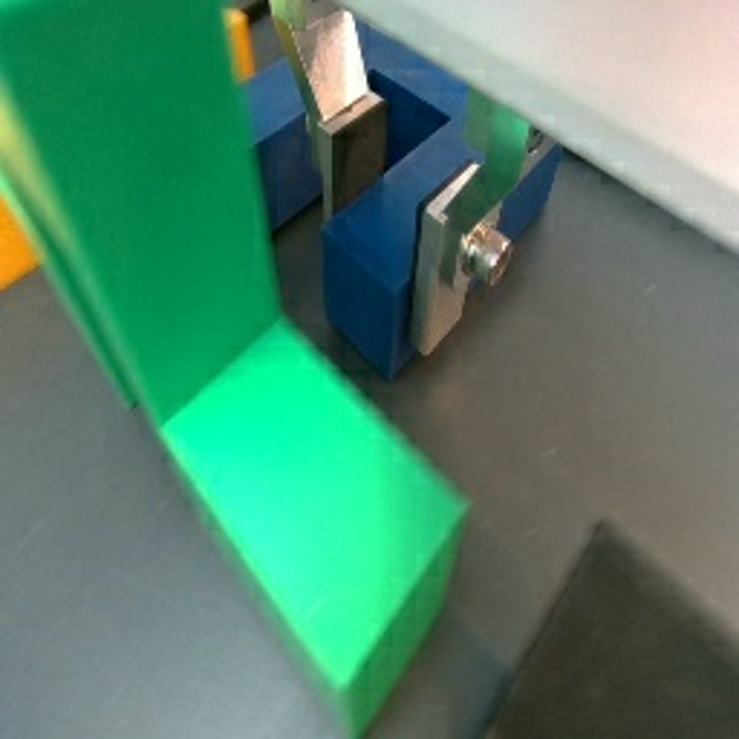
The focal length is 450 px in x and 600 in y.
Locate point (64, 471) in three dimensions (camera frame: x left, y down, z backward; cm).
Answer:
(8.8, 2.2, -13.3)

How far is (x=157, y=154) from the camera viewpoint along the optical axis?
65 mm

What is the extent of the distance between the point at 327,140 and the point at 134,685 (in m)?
0.13

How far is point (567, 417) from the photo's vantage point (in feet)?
0.46

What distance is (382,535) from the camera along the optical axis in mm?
75

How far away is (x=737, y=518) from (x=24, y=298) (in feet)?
0.79

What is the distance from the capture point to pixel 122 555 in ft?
0.40

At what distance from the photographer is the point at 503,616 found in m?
0.11

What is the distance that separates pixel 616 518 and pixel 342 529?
88mm

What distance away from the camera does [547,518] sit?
0.12m

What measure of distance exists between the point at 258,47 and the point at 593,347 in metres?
0.23

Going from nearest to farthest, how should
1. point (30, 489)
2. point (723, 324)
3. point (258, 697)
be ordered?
point (258, 697) < point (30, 489) < point (723, 324)

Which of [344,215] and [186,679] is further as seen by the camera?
[344,215]

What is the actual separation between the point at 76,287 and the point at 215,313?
2.18 inches

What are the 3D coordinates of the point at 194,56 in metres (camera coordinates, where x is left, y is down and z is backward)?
(0.023, -0.033, -0.063)

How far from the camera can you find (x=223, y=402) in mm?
89

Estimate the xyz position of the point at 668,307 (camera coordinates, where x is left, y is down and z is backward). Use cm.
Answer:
(-11.1, -1.8, -16.2)

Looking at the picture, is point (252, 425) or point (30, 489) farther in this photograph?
point (30, 489)

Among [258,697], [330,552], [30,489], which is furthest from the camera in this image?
[30,489]

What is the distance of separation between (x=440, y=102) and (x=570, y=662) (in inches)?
6.61

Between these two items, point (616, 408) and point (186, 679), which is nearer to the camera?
point (186, 679)

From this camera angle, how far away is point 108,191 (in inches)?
2.44

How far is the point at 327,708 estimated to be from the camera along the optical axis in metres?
0.10
